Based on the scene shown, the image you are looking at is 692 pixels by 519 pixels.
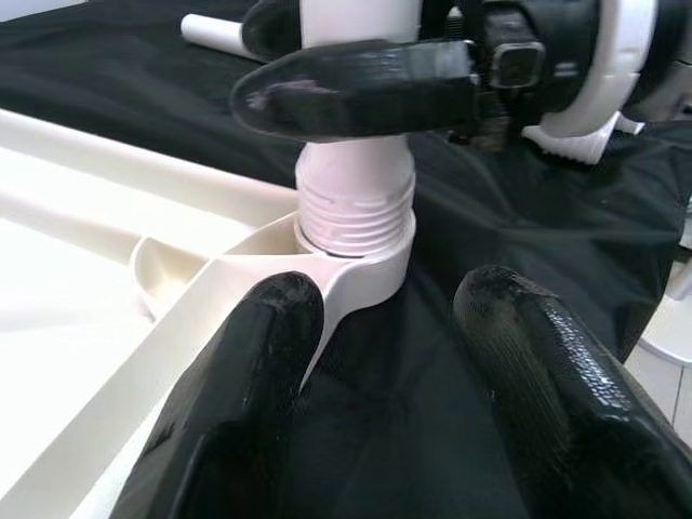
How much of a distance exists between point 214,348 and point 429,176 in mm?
222

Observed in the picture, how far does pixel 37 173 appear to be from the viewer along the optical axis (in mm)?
269

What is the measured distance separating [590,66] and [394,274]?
0.11 m

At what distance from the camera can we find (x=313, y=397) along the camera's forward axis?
0.17 metres

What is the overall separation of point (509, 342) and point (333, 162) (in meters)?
0.10

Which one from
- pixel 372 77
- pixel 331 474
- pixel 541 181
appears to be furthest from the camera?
pixel 541 181

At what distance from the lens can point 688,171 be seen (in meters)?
0.29

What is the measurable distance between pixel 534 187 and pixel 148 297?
0.22m

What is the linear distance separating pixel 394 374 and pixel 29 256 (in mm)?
193

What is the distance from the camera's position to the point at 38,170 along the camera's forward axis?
0.891 feet

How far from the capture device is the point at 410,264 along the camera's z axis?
0.713ft

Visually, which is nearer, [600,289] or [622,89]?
[622,89]

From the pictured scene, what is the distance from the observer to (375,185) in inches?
6.45

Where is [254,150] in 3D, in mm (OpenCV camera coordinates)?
(-62, -73, 292)

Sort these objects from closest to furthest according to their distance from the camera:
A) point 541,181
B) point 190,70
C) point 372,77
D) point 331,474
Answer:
point 372,77 < point 331,474 < point 541,181 < point 190,70

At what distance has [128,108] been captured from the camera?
353 millimetres

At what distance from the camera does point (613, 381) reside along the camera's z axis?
59mm

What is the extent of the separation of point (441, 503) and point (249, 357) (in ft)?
0.37

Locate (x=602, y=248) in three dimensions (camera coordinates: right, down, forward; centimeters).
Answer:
(13.2, -0.6, 22.3)

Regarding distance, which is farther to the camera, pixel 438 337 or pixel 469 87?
pixel 438 337

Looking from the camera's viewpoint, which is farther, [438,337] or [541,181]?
[541,181]

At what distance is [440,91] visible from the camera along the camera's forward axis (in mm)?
106

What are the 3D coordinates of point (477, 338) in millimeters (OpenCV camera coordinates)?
(27, 16, 89)
